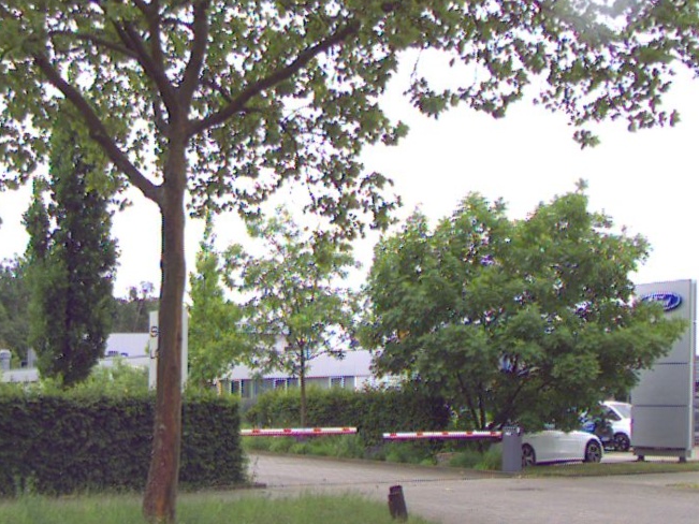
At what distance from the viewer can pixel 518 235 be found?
2866 cm

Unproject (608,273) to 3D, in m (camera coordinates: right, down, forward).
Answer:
(5.75, 0.33, 26.11)

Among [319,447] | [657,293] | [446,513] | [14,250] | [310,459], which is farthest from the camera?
[657,293]

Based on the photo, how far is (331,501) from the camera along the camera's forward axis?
46.7ft

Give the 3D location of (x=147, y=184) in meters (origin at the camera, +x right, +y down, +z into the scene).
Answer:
(-2.45, -0.93, 12.87)

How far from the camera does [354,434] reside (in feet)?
96.0

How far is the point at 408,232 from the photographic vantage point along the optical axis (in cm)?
2776

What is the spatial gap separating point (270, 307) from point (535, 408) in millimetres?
8404

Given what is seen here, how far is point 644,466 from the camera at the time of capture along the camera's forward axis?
25700 millimetres

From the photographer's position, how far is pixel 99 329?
20179 millimetres

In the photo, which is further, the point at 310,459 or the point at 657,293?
the point at 657,293

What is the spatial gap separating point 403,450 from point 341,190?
42.9ft

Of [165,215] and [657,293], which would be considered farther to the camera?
[657,293]

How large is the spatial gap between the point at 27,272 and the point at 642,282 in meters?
17.7

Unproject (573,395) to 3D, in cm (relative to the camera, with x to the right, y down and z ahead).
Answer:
(498, 296, 2547)

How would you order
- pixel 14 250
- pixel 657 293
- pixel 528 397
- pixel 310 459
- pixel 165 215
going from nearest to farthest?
pixel 165 215
pixel 14 250
pixel 310 459
pixel 528 397
pixel 657 293

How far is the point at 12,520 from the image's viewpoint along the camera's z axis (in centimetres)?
1104

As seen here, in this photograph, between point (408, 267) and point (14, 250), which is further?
point (408, 267)

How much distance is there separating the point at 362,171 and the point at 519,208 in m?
13.3

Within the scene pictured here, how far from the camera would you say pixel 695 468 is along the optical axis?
82.1 ft

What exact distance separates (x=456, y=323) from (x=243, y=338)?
7.87 meters

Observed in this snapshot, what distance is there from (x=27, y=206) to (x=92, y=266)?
1.73m

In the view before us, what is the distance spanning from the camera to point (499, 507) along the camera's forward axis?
16484 millimetres
